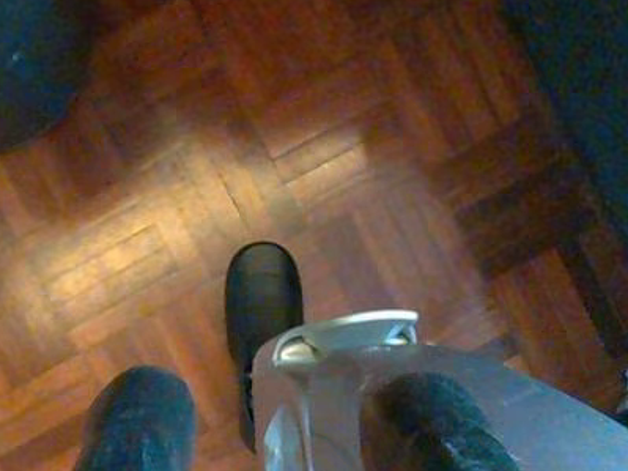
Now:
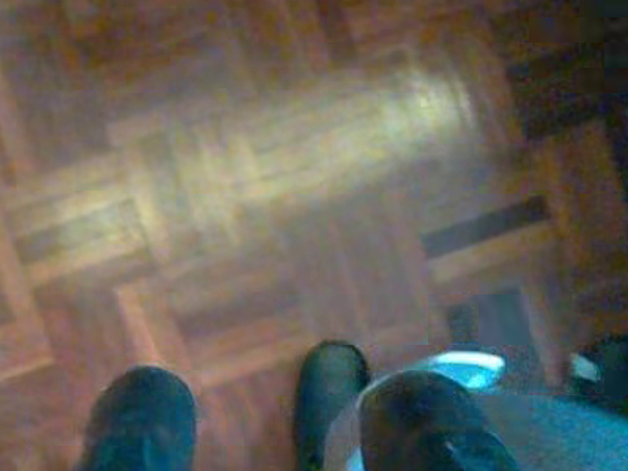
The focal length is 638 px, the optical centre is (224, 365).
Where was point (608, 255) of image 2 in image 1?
[585, 381]
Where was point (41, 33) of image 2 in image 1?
out of view
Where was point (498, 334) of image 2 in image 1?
out of view
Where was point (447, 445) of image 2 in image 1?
on the gripper
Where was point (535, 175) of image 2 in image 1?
[500, 314]
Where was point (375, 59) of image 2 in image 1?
[320, 227]
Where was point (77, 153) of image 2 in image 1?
[39, 368]
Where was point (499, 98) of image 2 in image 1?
[451, 244]
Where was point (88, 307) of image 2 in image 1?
out of view
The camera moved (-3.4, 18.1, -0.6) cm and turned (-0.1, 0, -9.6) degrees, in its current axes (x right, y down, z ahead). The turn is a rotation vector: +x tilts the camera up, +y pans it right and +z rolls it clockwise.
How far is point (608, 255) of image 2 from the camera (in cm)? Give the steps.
Same point in image 1: (585, 381)
Lens distortion: too large to triangulate
Depth by eye: about 62.0 cm
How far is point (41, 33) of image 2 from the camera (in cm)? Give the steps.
Same point in image 1: out of view, so can't triangulate
Depth by eye: about 62.3 cm
